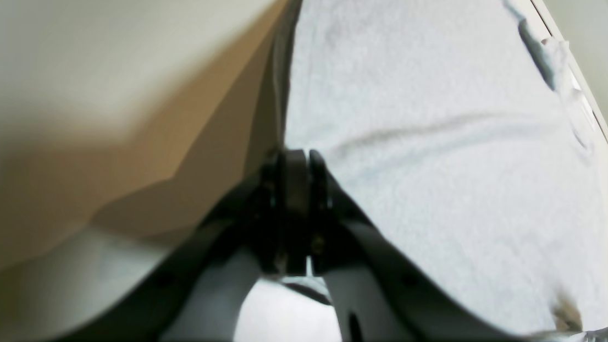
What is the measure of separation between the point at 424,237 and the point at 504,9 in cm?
37.6

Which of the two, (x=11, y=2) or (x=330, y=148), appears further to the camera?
(x=330, y=148)

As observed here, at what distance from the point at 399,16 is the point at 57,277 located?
0.302 metres

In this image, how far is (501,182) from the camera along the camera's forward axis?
321 mm

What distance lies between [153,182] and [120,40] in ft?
0.222

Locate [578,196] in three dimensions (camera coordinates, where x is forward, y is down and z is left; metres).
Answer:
(0.449, 0.038, -0.402)

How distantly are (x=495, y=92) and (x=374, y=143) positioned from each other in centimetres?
22.1

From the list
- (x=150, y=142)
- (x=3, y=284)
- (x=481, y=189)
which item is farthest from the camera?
(x=481, y=189)

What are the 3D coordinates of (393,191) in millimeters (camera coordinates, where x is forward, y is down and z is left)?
(225, 15, -66)

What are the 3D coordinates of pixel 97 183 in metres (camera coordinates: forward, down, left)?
(0.120, 0.005, 0.086)

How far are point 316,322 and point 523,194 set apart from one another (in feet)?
1.006

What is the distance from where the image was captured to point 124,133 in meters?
0.130

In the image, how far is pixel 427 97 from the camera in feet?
0.894

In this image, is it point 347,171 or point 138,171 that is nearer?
point 138,171

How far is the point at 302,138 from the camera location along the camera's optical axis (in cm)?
18.6

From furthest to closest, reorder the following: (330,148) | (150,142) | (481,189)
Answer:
1. (481,189)
2. (330,148)
3. (150,142)

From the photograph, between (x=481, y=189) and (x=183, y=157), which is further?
(x=481, y=189)

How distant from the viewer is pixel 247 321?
143 millimetres

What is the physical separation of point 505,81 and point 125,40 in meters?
0.408

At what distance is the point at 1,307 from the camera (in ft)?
0.315

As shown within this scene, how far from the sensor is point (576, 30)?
0.542 m

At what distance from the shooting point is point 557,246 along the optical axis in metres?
0.374

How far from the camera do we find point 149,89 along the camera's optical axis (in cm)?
14.0
